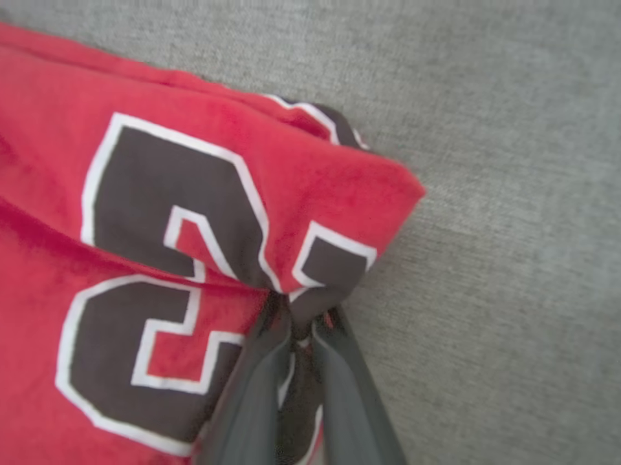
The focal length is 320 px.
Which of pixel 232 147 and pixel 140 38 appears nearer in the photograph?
pixel 232 147

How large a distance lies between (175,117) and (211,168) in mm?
15

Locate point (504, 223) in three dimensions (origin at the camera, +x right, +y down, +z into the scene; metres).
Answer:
(0.052, -0.002, 0.088)

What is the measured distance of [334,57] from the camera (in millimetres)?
92

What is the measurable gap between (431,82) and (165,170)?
0.075m

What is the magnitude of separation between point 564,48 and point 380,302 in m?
0.087

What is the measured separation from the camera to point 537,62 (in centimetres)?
8.8

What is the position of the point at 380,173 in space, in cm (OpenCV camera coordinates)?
(1.4, -1.2, 6.8)

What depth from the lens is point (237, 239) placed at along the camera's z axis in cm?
7.6

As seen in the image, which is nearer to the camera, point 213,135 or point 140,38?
point 213,135

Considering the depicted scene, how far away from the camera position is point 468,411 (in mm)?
90

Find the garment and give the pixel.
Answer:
(41,214)

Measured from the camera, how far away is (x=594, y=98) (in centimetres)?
8.7

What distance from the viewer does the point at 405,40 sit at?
0.297ft

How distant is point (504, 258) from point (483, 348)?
25mm

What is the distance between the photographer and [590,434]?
0.087 m

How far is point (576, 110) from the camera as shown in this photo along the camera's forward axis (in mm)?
87
